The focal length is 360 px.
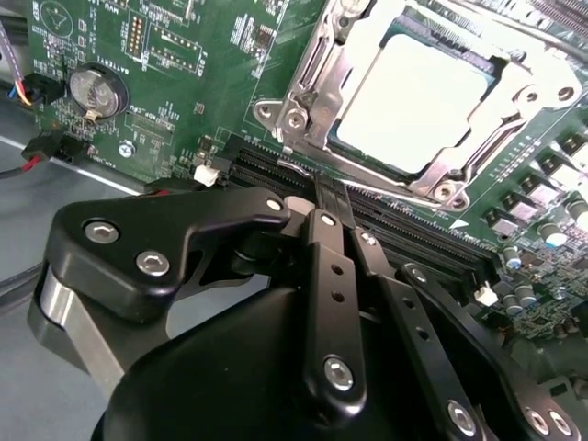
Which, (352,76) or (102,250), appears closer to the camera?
(102,250)

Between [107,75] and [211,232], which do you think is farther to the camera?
[107,75]

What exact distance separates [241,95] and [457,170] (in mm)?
93

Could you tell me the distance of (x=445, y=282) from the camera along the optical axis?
19.1cm

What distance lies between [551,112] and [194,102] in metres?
0.137

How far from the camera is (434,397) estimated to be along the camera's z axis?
0.222 feet

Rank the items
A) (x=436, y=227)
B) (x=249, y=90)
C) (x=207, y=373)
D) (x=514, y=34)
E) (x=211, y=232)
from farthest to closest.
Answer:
1. (x=436, y=227)
2. (x=249, y=90)
3. (x=514, y=34)
4. (x=211, y=232)
5. (x=207, y=373)

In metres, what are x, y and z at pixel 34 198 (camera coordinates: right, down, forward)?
(-0.111, -0.008, 0.154)

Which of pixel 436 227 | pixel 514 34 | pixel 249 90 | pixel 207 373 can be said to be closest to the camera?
pixel 207 373

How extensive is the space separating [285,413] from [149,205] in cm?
5.7

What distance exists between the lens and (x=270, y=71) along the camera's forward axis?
137 millimetres

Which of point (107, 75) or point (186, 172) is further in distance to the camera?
point (186, 172)

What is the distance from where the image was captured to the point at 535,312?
0.663 feet

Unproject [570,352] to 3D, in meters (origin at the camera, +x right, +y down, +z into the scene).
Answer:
(0.156, 0.075, 0.202)

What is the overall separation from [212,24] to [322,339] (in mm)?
115

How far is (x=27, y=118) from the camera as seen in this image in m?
0.175

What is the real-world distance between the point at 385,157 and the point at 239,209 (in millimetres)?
68

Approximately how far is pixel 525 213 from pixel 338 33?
4.22 inches

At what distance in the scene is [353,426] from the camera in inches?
2.49

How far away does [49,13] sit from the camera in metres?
0.135

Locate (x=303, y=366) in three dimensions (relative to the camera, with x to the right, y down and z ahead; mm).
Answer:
(2, 26, 65)

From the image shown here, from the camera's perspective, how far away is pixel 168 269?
2.90 inches

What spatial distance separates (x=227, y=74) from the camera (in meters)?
0.140
